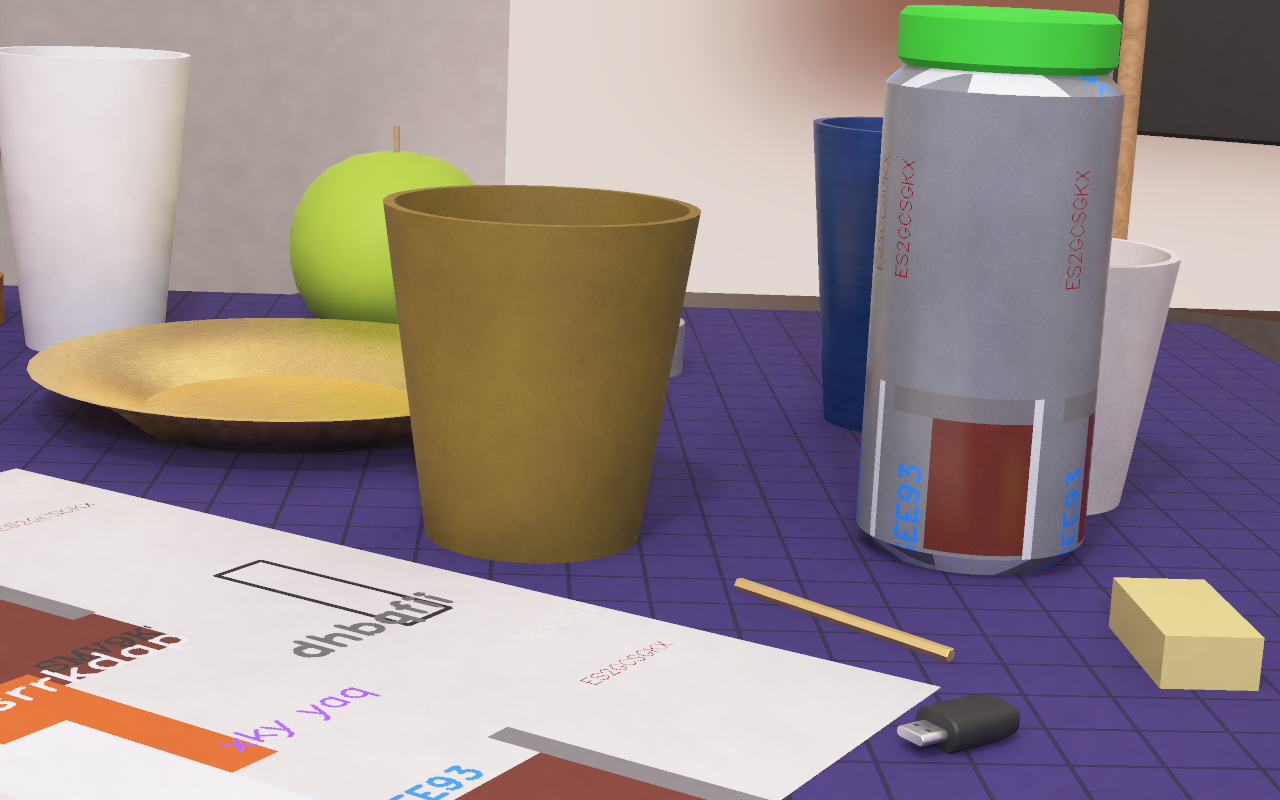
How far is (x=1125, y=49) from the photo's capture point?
2.375 metres

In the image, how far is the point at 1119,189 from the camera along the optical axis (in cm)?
240.6

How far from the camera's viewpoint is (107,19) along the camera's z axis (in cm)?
420.8

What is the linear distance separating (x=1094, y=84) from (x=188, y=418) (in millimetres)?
277

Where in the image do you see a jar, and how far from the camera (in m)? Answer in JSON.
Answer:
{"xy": [989, 286], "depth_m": 0.526}

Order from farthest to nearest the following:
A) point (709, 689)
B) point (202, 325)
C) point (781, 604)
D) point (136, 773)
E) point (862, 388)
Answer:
point (202, 325), point (862, 388), point (781, 604), point (709, 689), point (136, 773)

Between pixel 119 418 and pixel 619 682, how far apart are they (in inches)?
11.17

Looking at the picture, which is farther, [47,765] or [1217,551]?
[1217,551]

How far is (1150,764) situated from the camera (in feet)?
1.391

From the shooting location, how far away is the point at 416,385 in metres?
0.543

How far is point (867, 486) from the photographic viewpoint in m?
0.560

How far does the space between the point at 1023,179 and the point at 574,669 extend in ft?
0.559

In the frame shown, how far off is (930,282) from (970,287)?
1.1cm

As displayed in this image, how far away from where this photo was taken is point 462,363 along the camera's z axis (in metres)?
0.527

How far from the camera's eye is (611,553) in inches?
21.70

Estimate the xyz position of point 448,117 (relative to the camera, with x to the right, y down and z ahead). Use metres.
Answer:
(-0.505, -0.746, 5.430)

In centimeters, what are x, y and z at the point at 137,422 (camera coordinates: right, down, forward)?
(-15.9, 0.7, 65.0)

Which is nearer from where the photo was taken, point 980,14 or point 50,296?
point 980,14
